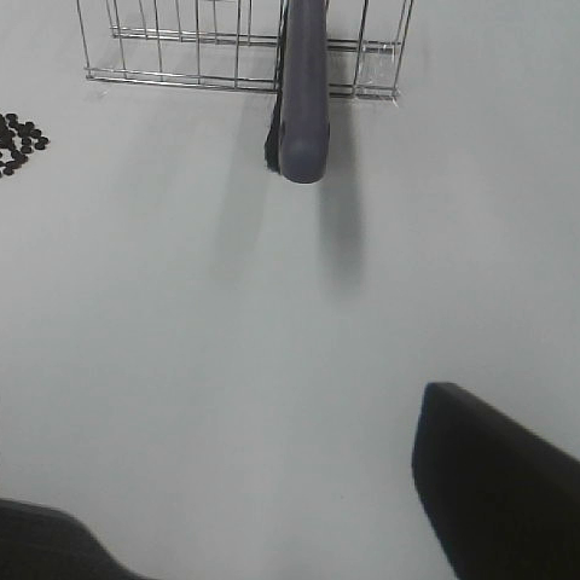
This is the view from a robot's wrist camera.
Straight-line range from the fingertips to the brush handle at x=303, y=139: 23.6cm.
